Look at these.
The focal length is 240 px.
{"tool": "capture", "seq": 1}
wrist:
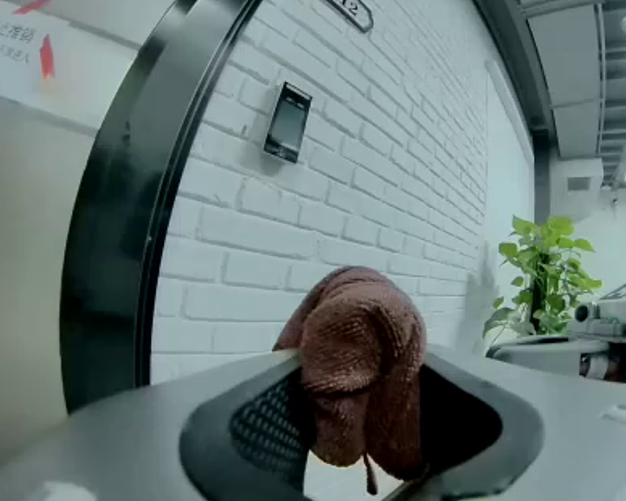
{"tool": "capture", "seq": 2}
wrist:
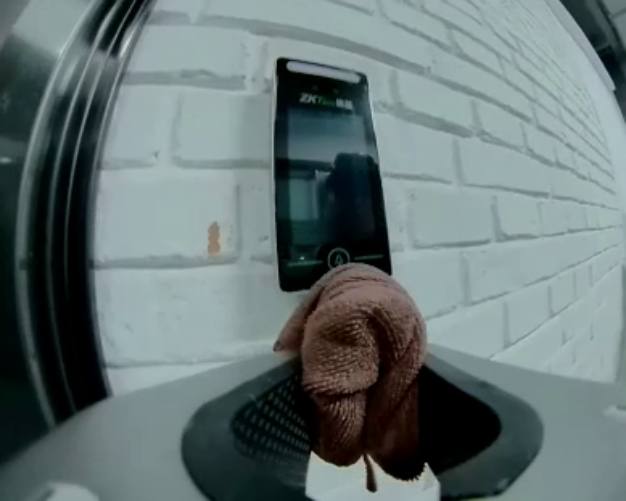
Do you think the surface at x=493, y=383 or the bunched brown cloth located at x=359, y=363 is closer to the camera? the surface at x=493, y=383
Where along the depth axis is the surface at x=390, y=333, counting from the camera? 0.085 meters
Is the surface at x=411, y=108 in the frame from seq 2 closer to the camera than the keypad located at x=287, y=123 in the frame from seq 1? yep
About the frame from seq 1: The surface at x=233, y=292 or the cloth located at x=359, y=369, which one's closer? the cloth located at x=359, y=369
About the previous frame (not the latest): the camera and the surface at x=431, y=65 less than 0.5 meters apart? nope
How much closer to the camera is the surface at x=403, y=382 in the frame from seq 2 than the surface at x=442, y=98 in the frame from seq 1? 0.718 meters
